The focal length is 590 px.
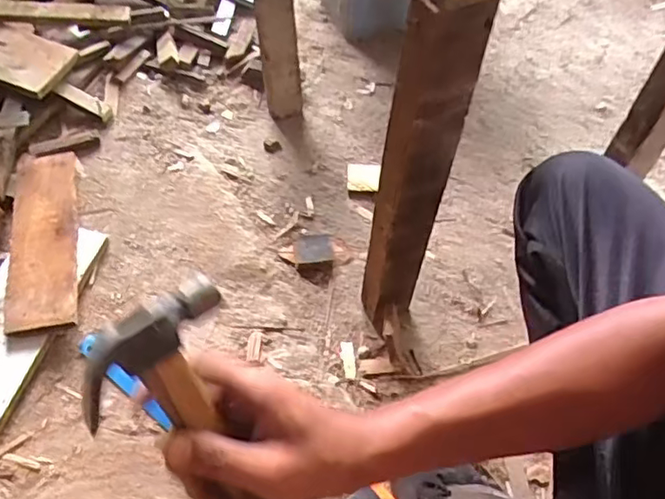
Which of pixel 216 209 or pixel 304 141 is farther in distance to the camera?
pixel 304 141

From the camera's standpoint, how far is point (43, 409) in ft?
2.392

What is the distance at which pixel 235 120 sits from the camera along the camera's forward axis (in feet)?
3.499

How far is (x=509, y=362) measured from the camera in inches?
15.90

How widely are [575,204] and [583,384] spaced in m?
0.267

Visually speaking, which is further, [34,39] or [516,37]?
[516,37]

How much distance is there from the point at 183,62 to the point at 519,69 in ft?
2.137

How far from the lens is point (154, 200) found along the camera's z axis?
0.915 metres

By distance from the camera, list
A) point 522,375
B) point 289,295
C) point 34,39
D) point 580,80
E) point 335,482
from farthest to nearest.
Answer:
point 580,80, point 34,39, point 289,295, point 522,375, point 335,482

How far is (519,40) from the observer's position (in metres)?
1.244

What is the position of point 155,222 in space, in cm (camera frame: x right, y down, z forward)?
(-27.1, -4.0, 89.3)

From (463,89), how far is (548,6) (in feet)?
3.190

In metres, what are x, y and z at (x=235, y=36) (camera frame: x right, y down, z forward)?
(-0.195, -0.427, 1.177)

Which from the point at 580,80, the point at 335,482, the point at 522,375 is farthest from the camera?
the point at 580,80

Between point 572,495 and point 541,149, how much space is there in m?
0.655

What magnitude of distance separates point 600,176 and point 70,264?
67.2 cm

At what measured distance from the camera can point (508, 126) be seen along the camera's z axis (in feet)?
3.591

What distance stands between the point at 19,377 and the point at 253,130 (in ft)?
1.818

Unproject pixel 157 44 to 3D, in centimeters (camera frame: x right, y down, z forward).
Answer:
(-33.2, -38.9, 111.1)

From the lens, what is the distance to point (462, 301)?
876 millimetres

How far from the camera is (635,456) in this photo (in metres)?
0.427

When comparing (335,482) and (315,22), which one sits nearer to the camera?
(335,482)

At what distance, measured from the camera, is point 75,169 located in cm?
92.8
